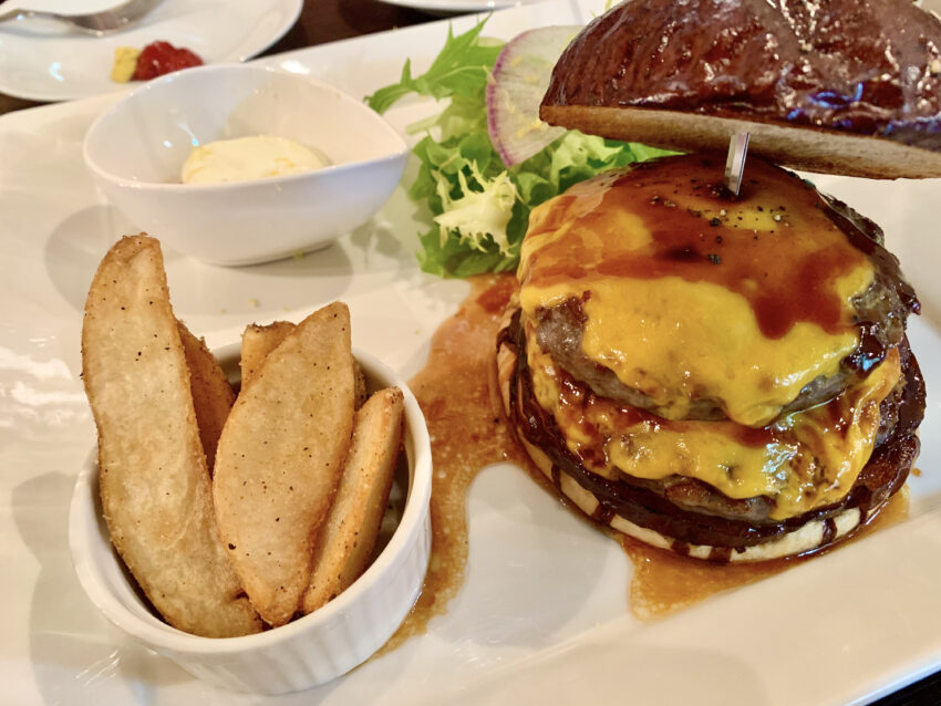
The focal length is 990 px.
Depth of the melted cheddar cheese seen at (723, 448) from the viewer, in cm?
Around 24.6cm.

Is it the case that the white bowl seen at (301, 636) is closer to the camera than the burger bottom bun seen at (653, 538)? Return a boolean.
True

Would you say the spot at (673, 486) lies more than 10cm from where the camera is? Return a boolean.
True

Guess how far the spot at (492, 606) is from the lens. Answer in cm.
Roughly 25.9cm.

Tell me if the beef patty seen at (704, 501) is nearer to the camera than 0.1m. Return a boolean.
False

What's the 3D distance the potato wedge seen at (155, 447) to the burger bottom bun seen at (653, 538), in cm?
That's roughly 13.1cm.

